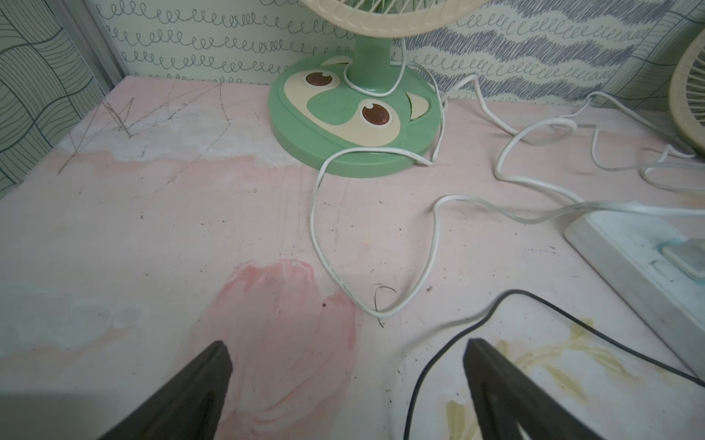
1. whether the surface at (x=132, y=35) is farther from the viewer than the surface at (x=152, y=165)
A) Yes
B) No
A
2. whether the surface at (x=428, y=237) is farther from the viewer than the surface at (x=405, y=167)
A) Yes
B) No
B
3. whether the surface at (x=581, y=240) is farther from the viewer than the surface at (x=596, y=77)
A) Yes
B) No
B
